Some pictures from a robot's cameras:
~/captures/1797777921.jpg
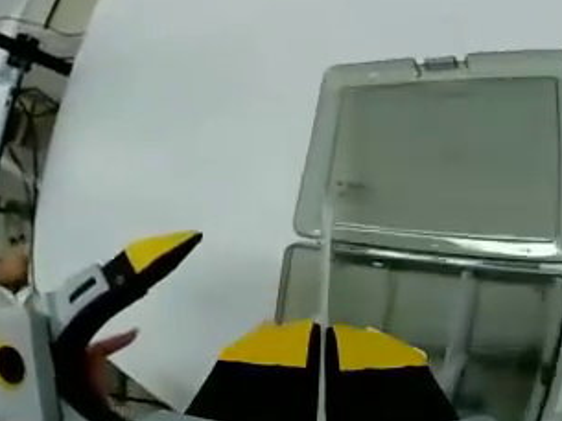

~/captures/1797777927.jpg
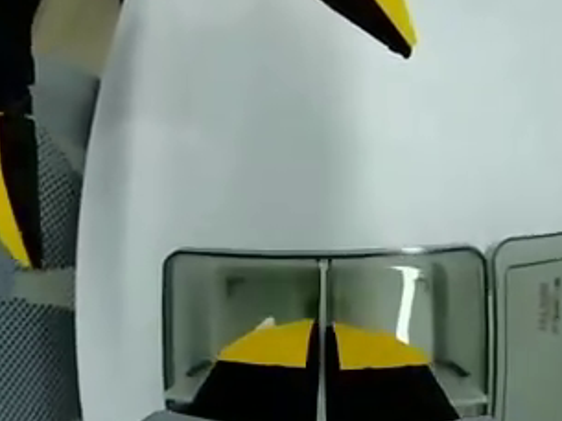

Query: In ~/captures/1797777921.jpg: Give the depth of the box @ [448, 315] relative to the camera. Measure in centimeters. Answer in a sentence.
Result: Relative to the camera, the box @ [448, 315] sits at a depth of 21.2 centimeters.
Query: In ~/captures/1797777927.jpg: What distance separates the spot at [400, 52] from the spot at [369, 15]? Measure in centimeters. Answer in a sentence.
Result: The segment joining the spot at [400, 52] and the spot at [369, 15] has a length of 1.6 centimeters.
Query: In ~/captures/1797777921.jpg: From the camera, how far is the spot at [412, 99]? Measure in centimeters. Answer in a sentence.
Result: The spot at [412, 99] sits 21.9 centimeters from the camera.
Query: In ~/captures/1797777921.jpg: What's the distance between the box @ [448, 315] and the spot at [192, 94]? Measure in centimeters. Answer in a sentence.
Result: The segment joining the box @ [448, 315] and the spot at [192, 94] has a length of 32.0 centimeters.
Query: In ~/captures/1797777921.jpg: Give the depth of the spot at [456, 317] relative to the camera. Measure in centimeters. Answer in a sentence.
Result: The distance from the camera to the spot at [456, 317] is 20.9 centimeters.
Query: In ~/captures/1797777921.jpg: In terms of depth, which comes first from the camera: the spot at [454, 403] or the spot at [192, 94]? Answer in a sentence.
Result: Depth-wise, of the spot at [454, 403] and the spot at [192, 94], the nearer is the spot at [454, 403].
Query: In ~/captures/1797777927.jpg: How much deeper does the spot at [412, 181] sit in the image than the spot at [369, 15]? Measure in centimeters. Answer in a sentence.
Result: The spot at [412, 181] is farther from the camera than the spot at [369, 15] by 7.1 centimeters.
